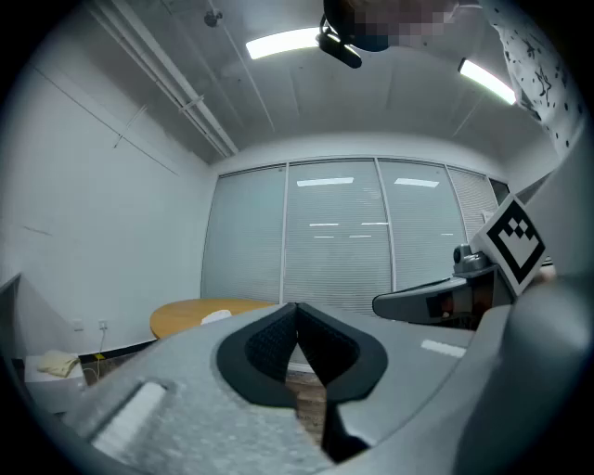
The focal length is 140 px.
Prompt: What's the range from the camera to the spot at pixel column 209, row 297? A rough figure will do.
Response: 153 cm

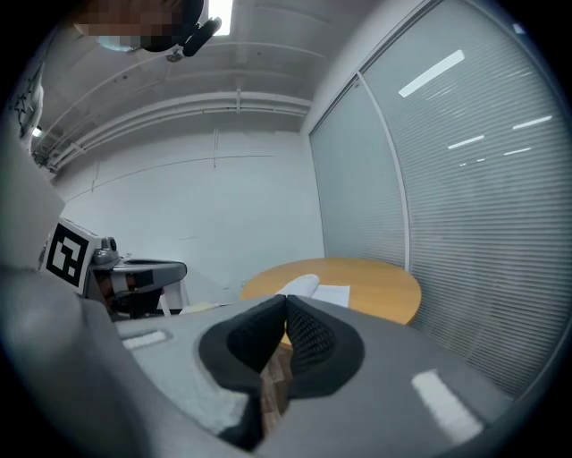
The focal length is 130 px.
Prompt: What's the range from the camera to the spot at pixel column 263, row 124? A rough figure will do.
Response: 200 cm

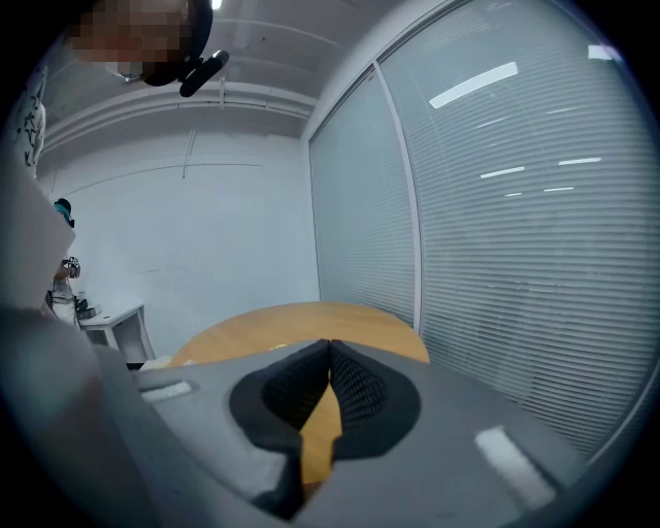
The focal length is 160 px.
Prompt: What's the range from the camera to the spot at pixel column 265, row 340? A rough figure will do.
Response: 57 cm

